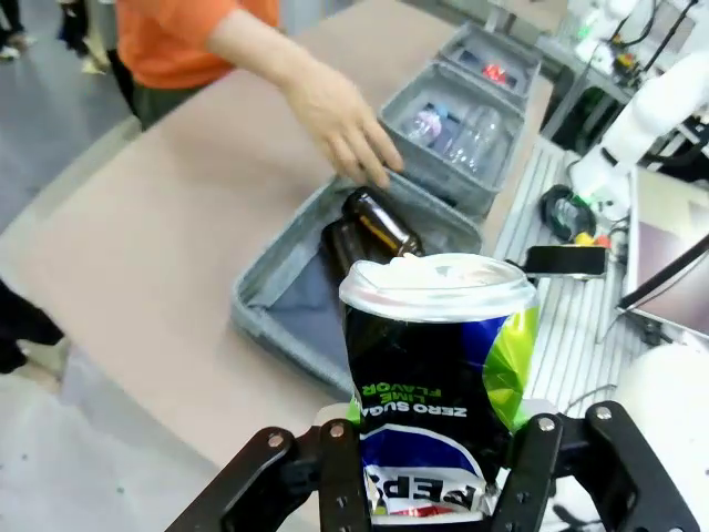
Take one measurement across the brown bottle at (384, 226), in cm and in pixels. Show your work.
Physical size ≈ 4.3 cm
Edges: (375, 238), (396, 213)
Size in the image = √((396 − 375)² + (238 − 213)²) = 33 px
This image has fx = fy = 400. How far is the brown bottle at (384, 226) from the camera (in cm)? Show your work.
Distance from the camera = focal length × physical size / size in the image = 400 × 4.3 / 33 = 52.1 cm
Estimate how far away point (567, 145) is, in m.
2.078
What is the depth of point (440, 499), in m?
0.106
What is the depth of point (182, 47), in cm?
65.9
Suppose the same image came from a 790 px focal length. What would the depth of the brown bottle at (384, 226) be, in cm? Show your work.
Distance from the camera = focal length × physical size / size in the image = 790 × 4.3 / 33 = 102.9 cm
